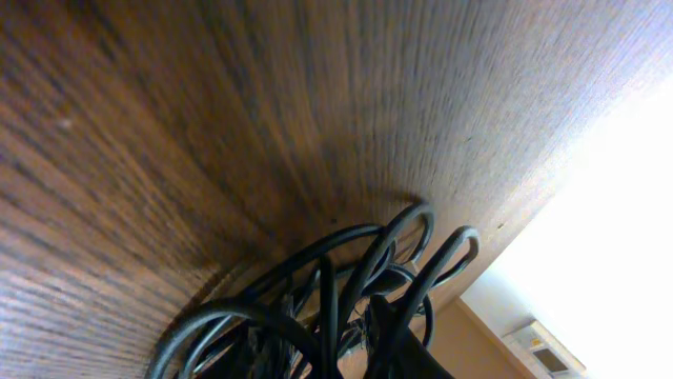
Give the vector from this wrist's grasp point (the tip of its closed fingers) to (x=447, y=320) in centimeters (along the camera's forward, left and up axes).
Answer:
(86.0, -31.1, -33.2)

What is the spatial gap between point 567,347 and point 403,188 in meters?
0.810

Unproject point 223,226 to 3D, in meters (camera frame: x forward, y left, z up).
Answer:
(0.067, 0.022, -0.007)

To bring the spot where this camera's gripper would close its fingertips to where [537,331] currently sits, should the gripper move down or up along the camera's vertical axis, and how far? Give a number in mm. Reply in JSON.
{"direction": "down", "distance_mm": 270}

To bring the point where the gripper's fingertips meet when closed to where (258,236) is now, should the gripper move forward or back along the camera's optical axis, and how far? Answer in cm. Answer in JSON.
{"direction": "back", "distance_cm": 1.8}

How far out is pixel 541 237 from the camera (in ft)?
1.953

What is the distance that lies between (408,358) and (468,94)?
0.067 meters

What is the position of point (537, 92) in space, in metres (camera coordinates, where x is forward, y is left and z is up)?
(0.125, -0.074, 0.036)

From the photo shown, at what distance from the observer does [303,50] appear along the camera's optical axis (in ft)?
0.162

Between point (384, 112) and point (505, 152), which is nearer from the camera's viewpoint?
point (384, 112)

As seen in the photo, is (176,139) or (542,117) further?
(542,117)

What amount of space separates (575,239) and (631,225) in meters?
0.094

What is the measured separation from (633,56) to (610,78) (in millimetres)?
16

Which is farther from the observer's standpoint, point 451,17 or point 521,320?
point 521,320

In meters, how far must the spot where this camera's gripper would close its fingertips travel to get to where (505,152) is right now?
0.110

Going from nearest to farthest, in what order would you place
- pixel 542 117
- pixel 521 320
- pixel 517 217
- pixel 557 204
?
1. pixel 542 117
2. pixel 517 217
3. pixel 557 204
4. pixel 521 320

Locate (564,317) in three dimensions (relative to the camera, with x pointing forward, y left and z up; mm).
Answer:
(658, -442, -247)

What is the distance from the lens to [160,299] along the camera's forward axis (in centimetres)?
7.1

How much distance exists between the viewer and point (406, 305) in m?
0.083

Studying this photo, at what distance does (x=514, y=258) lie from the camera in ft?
2.263

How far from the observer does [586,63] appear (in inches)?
5.43

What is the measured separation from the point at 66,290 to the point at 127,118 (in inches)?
1.28

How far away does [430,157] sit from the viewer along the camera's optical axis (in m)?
0.106

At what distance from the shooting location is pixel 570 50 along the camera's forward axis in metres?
0.115

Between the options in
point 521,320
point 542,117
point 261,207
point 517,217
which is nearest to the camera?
point 261,207

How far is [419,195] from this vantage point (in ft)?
0.404

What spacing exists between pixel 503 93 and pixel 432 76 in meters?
0.044
